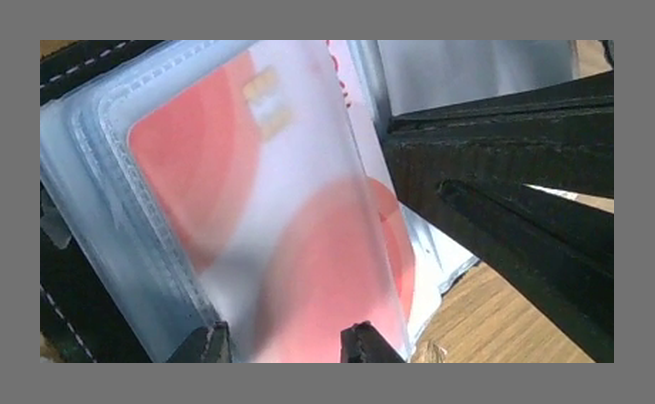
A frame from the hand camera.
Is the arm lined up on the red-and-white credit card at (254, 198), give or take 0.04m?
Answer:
yes
